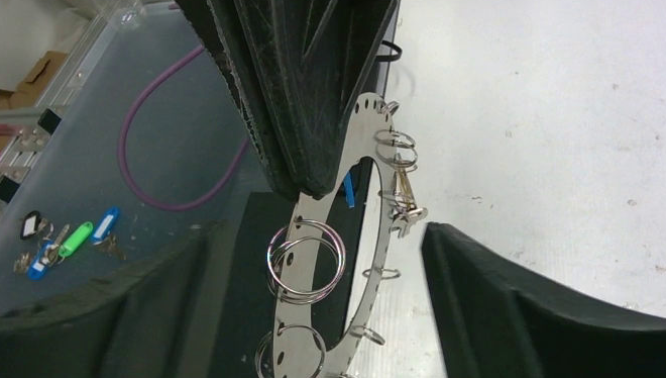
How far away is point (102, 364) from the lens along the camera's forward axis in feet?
0.25

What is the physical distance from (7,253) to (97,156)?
162 millimetres

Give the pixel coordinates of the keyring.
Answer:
(397, 138)

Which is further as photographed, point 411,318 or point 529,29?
point 529,29

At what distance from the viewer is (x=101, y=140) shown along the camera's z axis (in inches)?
24.40

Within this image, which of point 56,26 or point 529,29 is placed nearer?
point 529,29

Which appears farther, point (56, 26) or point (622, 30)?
point (56, 26)

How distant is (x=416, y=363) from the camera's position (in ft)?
1.18

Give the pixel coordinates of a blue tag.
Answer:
(349, 191)

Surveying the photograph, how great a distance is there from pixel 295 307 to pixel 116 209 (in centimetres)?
46.9

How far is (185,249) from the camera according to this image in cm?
11.6

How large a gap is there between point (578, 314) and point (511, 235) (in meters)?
0.34

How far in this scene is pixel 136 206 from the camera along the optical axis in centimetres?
53.5

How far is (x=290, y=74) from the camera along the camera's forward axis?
11.7cm

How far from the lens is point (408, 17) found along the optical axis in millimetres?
584

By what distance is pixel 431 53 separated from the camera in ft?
1.77

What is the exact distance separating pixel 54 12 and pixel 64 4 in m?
0.07

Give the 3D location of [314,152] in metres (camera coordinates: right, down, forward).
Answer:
(-0.005, -0.010, 0.123)

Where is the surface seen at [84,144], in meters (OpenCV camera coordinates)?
(-0.358, -0.065, 0.627)
